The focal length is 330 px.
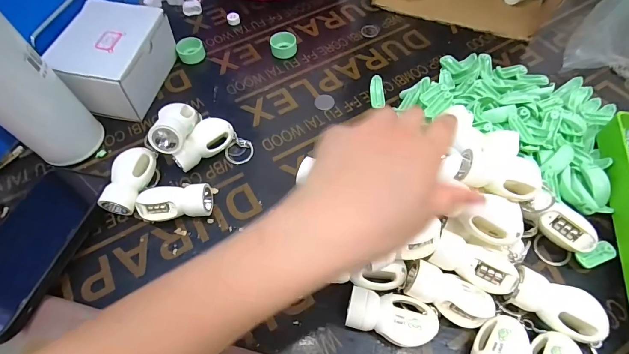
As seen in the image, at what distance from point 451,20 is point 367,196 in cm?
38.0

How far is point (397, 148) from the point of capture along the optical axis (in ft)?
0.641

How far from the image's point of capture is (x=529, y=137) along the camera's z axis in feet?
1.059

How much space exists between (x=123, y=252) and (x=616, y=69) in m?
0.577

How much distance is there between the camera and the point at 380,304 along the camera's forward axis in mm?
245

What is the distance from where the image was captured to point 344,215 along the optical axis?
0.594ft

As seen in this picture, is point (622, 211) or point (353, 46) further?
point (353, 46)

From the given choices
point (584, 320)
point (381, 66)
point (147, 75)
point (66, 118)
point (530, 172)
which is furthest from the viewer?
point (381, 66)

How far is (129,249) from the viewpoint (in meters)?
0.298

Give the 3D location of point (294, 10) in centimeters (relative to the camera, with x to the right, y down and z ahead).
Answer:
(-3.0, -24.2, 47.8)

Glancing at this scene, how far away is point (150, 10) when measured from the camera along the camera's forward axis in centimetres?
37.9

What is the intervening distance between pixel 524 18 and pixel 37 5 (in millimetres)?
581

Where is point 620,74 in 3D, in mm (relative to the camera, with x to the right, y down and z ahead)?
(365, -122, 391)

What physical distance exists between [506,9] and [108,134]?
1.740 ft

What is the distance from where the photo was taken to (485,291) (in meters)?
0.249

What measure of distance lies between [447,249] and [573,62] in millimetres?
302

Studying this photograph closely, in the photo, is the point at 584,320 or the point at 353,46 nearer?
the point at 584,320

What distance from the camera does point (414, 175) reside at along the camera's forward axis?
7.48 inches

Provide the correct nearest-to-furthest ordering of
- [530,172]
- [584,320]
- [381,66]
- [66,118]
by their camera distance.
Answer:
[584,320], [530,172], [66,118], [381,66]

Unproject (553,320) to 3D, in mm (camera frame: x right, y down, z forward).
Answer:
(176, 105, 241)

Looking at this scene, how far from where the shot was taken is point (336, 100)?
0.384 metres

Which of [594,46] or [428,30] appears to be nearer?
[594,46]

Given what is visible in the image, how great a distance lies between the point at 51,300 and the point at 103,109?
7.78 inches
